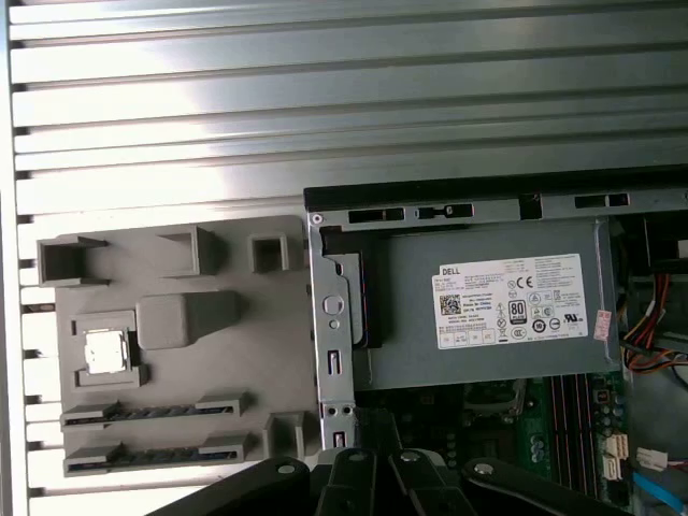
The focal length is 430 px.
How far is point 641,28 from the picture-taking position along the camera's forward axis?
0.386 m

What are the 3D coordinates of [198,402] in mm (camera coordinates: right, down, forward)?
(-117, 112, 341)

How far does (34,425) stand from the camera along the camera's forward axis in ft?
1.209

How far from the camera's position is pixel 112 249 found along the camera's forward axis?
368 millimetres

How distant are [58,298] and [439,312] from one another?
0.333m

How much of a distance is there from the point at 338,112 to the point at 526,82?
0.174 meters

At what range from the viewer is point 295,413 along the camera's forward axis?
14.16 inches

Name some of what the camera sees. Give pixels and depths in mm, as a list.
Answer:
- cpu (105, 352): 352 mm
- grey holder tray (214, 371): 365 mm

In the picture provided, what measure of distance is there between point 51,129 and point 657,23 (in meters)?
0.562

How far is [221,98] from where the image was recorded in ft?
1.250

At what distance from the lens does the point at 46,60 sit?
381mm

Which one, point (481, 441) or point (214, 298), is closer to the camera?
point (214, 298)

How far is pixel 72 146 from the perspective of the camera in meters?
0.379

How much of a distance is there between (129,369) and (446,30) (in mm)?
408

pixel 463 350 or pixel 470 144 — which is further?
pixel 470 144

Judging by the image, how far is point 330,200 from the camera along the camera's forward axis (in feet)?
0.672

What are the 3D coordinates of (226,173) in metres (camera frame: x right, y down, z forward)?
(-0.105, -0.081, 0.379)

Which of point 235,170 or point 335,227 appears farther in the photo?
point 235,170
